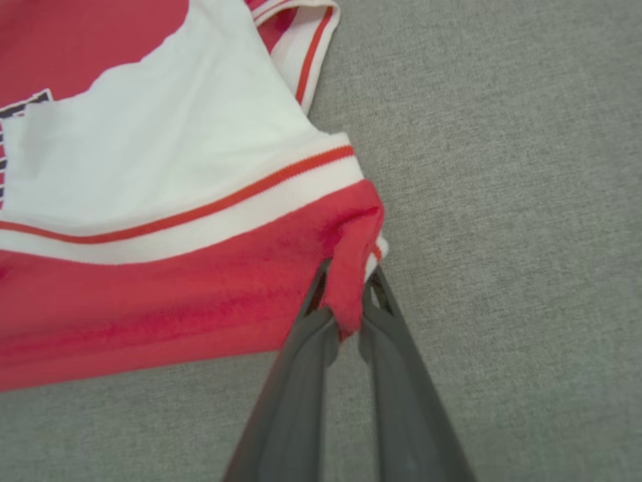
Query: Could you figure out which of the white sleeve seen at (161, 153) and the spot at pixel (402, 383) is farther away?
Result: The white sleeve seen at (161, 153).
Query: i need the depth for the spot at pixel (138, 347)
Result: About 13.2 cm.
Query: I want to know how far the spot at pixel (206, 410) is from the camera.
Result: About 12.7 cm.
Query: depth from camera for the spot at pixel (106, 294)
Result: About 13.3 cm.
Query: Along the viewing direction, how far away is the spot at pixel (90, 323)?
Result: About 13.4 cm.
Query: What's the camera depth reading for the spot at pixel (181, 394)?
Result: About 12.9 cm.
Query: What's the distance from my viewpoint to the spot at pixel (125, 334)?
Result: About 13.3 cm.
